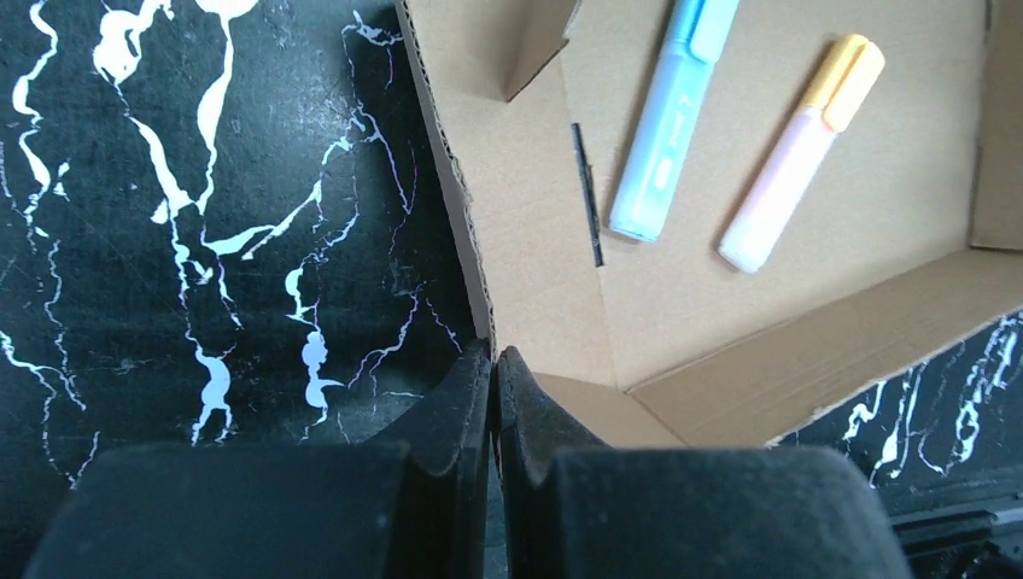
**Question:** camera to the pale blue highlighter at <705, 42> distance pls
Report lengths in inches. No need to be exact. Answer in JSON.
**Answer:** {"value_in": 8}

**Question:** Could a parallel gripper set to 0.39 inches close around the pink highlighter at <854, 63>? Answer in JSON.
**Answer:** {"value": false}

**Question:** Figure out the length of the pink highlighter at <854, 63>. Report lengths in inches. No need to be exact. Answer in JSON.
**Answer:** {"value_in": 5}

